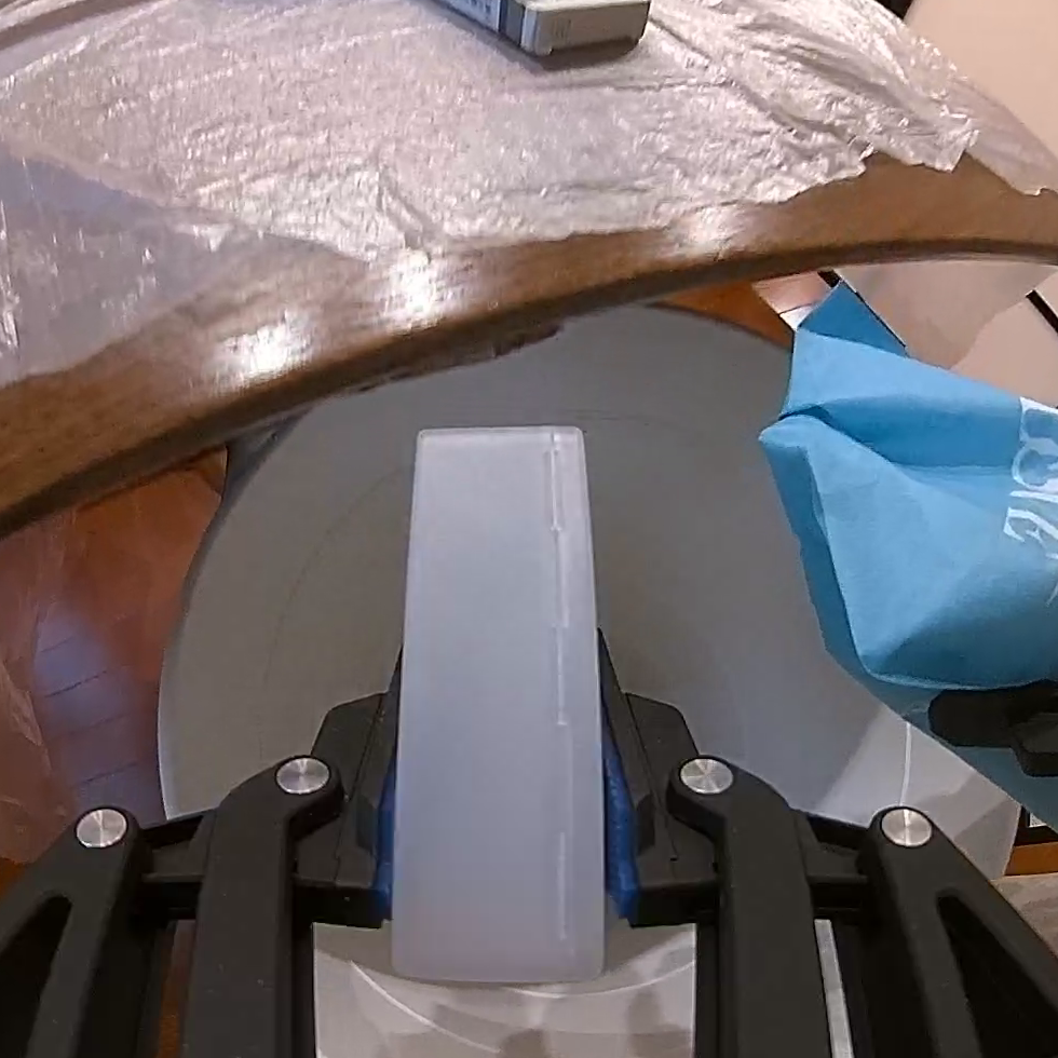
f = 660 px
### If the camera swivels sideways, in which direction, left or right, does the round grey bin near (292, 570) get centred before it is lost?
Left.

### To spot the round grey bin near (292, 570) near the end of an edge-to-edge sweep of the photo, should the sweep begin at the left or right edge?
Right.

